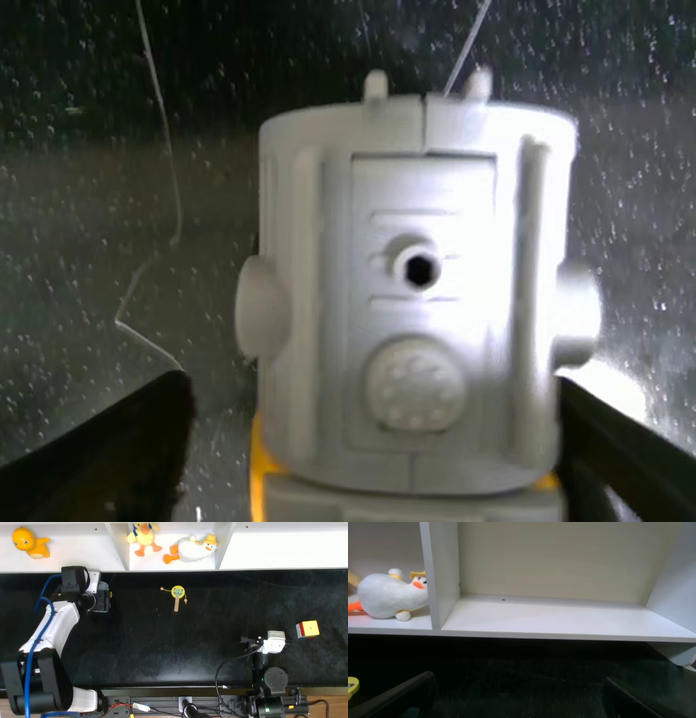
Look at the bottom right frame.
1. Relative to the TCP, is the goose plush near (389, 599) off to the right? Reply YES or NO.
NO
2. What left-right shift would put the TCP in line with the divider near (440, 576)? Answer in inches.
5.6 in left
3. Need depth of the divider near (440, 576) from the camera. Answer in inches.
12.1 in
